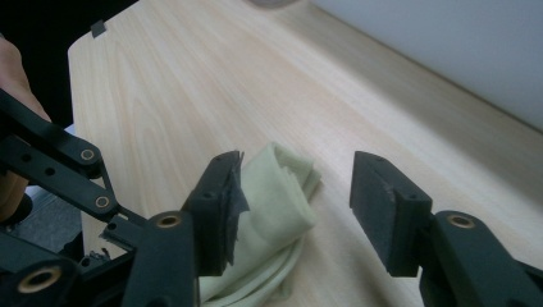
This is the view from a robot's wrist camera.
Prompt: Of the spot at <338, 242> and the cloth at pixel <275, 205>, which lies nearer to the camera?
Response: The cloth at pixel <275, 205>.

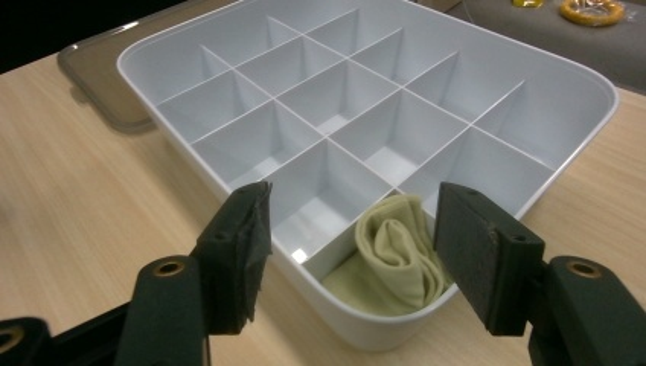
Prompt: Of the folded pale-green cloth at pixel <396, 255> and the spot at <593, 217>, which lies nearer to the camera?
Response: The folded pale-green cloth at pixel <396, 255>.

